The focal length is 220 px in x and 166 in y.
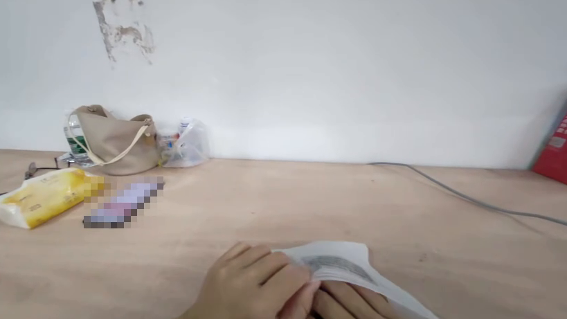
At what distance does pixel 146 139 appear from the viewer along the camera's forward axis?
1.660 ft

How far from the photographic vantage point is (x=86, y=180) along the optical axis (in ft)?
1.410

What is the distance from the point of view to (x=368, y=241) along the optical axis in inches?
15.56

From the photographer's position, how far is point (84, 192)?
0.418 metres

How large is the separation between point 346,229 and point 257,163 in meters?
0.339

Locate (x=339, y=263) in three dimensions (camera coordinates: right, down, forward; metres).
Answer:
(0.051, 0.131, 0.253)

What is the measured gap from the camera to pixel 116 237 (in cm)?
35.1

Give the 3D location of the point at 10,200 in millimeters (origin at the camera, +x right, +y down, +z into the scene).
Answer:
(-479, 100, 331)

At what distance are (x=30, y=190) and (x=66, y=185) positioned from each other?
0.054 m

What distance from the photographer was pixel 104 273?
0.953 ft

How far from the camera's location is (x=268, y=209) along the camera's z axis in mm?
445

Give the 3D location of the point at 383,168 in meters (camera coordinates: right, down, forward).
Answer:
(0.258, 0.022, 0.648)

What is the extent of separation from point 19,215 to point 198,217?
303 millimetres

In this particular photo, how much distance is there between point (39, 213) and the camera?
34.7 centimetres

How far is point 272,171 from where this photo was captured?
0.606 meters
